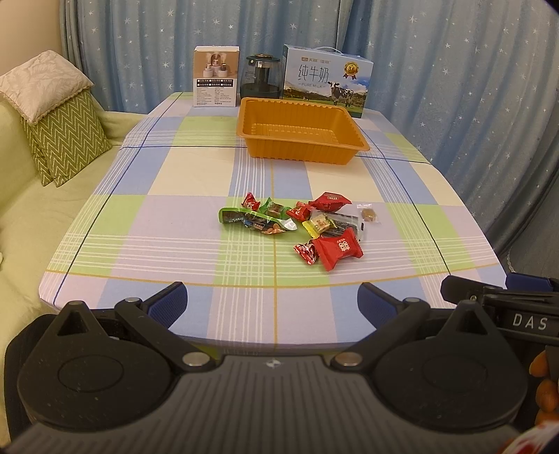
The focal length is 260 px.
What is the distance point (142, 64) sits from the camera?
3.428ft

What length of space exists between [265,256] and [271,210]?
3.16 inches

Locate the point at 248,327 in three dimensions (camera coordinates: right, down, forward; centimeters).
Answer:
(-2.7, 12.2, 28.1)

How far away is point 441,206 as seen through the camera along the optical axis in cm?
49.3

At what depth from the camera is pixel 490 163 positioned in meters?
0.907

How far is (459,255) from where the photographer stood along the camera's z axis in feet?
1.277

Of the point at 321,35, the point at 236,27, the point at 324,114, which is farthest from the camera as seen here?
the point at 236,27

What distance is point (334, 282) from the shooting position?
336mm

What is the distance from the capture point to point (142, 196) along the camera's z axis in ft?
1.378

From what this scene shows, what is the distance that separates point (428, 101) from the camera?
2.802ft

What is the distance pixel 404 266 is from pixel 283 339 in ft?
0.731

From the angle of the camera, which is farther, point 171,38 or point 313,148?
point 171,38

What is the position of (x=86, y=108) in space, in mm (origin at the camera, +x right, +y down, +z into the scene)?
(-917, -553, 956)

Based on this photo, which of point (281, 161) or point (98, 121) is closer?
point (281, 161)

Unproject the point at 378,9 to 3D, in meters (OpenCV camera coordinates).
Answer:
(0.376, -0.752, 0.644)

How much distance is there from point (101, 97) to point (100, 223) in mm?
1292

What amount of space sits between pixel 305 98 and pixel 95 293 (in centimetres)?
75.2

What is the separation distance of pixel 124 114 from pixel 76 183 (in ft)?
1.457

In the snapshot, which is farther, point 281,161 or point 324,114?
point 324,114

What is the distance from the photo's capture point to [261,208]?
0.411 metres

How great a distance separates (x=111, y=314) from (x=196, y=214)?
33.0cm

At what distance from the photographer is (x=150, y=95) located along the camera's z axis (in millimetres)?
1162

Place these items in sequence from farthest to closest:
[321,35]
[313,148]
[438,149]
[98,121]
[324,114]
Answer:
[98,121] → [438,149] → [321,35] → [324,114] → [313,148]
